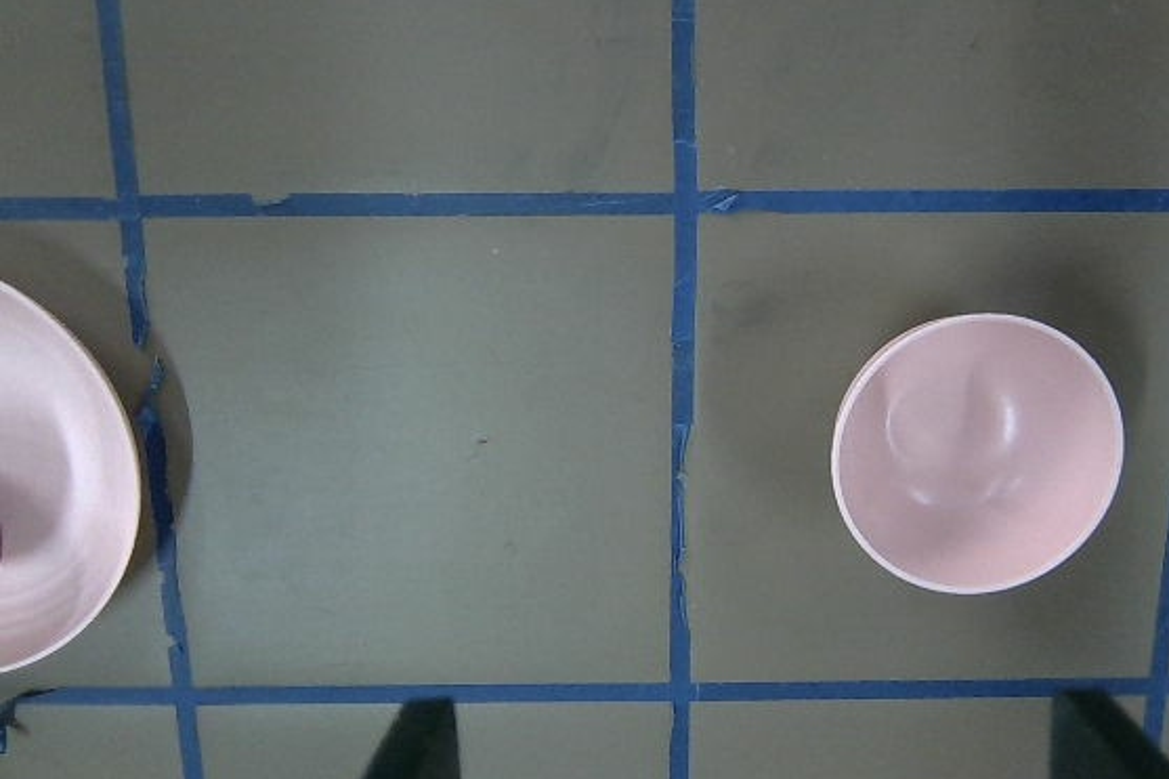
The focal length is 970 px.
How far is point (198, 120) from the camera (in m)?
0.415
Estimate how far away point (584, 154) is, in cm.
42.0
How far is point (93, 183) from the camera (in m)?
0.420
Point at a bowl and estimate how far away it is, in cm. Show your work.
Pixel: (976, 454)
Endpoints: (978, 313), (978, 593)
Apparent size = 593 - 313 = 280 px
Physical size ≈ 11.7 cm
Depth = focal length * physical size / apparent size = 970 * 11.7 / 280 = 40.5 cm
